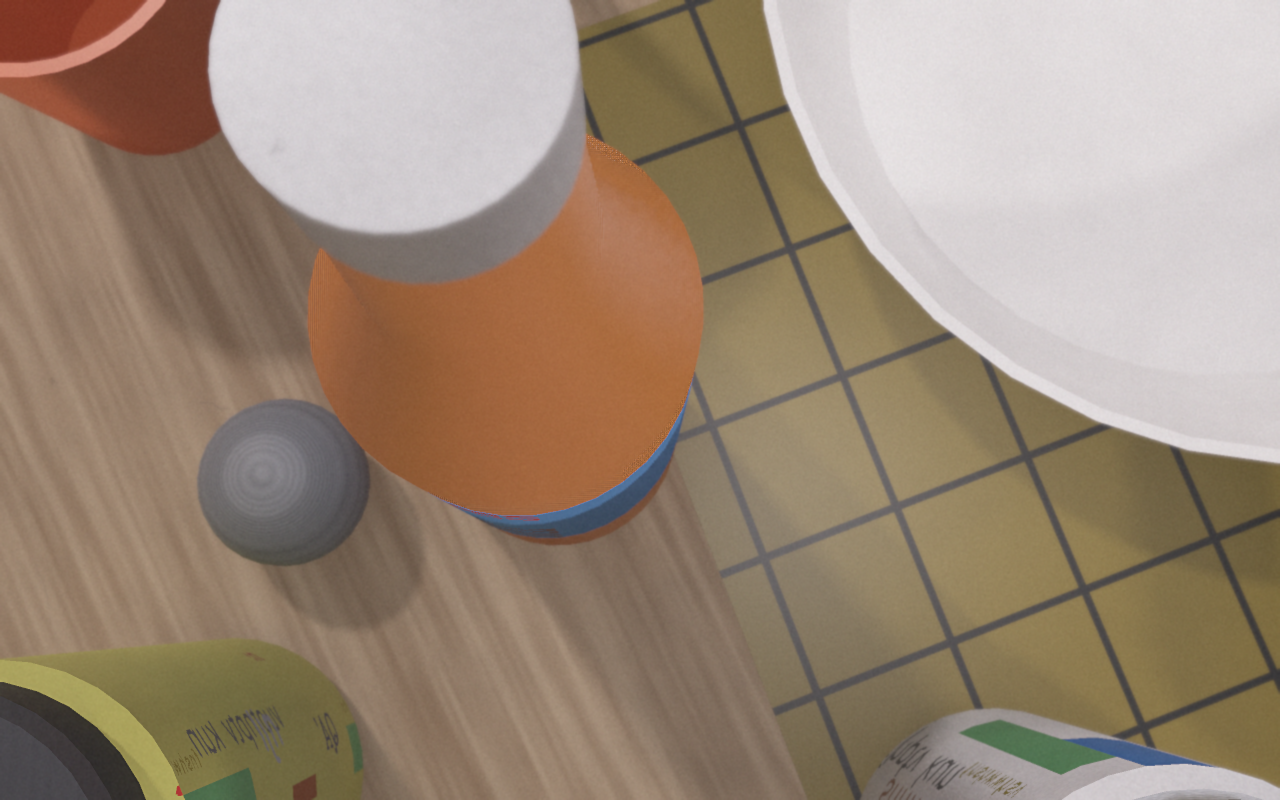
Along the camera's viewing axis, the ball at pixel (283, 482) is 29 cm out.
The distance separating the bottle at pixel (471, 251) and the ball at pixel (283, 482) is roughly 19 cm.
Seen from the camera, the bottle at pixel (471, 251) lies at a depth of 11 cm.
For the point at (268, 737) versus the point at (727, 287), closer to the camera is the point at (268, 737).
